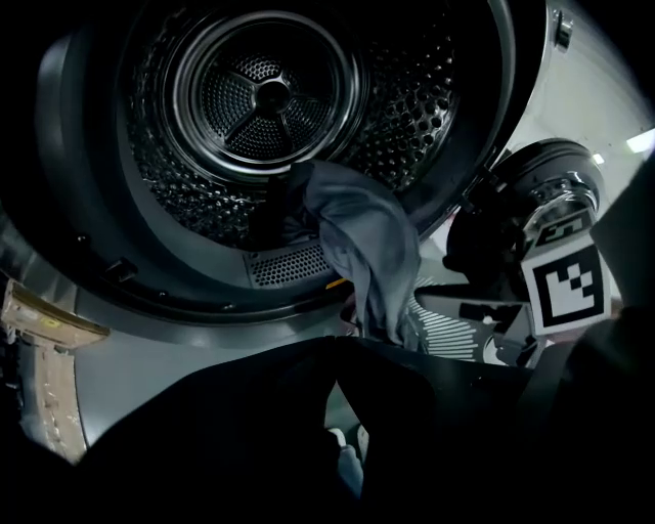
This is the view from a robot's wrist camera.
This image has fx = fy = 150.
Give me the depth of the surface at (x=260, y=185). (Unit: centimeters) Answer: 45.9 centimeters
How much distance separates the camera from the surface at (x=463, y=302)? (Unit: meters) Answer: 0.123 meters
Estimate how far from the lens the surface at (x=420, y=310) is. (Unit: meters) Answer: 0.481 meters
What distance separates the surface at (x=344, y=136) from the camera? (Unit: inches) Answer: 18.1 inches
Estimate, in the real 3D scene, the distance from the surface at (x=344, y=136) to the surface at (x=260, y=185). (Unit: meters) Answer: 0.339 meters
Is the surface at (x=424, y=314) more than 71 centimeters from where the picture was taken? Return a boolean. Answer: false
